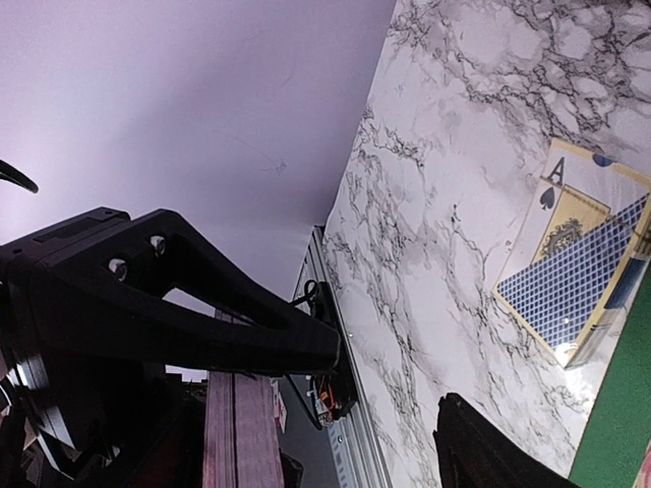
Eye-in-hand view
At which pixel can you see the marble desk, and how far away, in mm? [448, 153], 260 mm
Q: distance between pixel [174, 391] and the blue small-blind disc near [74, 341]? can't see any blue small-blind disc
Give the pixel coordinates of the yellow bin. not in this picture
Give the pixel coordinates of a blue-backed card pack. [570, 275]
